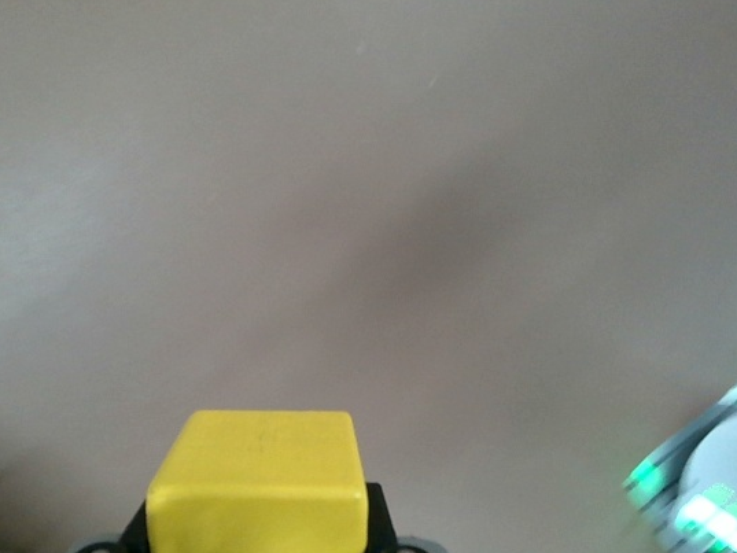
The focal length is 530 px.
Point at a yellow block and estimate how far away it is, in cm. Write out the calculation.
Pixel: (255, 508)
Endpoints: (148, 528), (365, 528)
Apparent span = 365 - 148 = 217 px
Physical span ≈ 5.1 cm
Distance = focal length × physical span / apparent span = 530 × 5.1 / 217 = 12.5 cm
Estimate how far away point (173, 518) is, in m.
0.125
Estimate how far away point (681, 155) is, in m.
0.494
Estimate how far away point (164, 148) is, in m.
0.423
